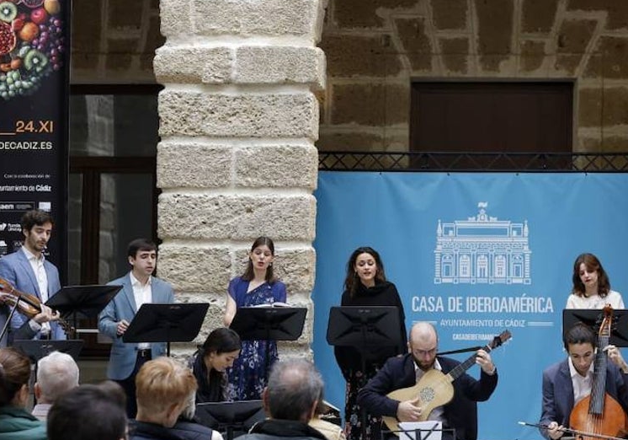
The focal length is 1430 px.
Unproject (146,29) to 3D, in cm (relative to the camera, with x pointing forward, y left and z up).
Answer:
(1210, 142, 160)

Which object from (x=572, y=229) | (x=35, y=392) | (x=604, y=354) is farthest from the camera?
(x=572, y=229)

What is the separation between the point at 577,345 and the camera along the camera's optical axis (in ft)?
26.7

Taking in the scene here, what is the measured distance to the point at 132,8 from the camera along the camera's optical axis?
12123 mm

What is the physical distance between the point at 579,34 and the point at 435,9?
3.93ft

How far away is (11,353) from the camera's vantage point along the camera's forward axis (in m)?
5.25

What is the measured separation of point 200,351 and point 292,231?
1190mm

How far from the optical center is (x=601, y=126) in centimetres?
1167

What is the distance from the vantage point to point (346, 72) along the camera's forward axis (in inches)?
469

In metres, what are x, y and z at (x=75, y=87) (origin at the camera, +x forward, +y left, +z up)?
(12.20, 2.03, 1.13)

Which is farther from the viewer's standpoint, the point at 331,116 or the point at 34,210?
the point at 331,116

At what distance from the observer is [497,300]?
10225 mm

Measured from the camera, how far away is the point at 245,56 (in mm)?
9261

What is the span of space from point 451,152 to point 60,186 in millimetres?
3035

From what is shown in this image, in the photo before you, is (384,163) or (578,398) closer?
(578,398)

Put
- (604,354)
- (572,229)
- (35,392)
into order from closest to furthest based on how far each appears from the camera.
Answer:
(35,392) → (604,354) → (572,229)

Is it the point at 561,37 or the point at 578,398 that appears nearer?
the point at 578,398

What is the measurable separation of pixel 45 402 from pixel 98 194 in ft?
22.1

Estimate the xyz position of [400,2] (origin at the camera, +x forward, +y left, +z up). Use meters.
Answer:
(11.86, -0.71, 1.79)

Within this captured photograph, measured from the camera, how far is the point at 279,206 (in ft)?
30.2

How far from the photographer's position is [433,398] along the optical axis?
8.18 m

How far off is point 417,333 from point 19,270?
7.80 feet

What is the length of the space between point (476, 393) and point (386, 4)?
4.58 meters
